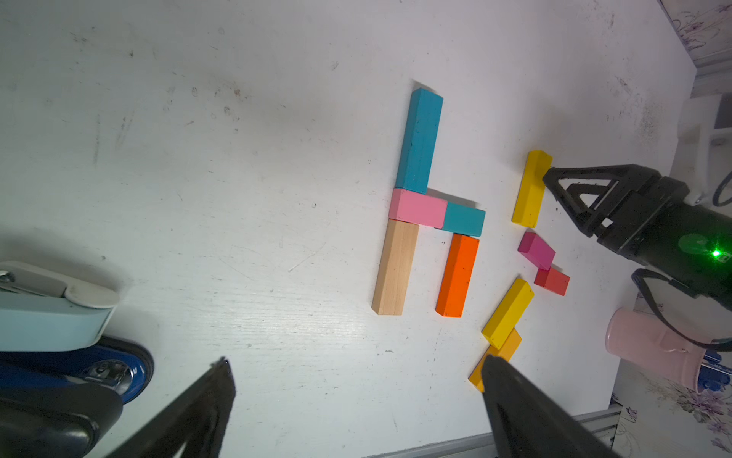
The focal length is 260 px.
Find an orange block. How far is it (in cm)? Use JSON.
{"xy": [463, 247], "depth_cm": 29.1}
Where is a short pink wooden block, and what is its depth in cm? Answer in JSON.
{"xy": [418, 208], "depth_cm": 25.6}
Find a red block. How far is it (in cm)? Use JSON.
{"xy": [550, 279], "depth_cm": 37.1}
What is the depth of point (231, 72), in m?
0.188
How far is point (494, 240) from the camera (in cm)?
33.2
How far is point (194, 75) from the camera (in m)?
0.178
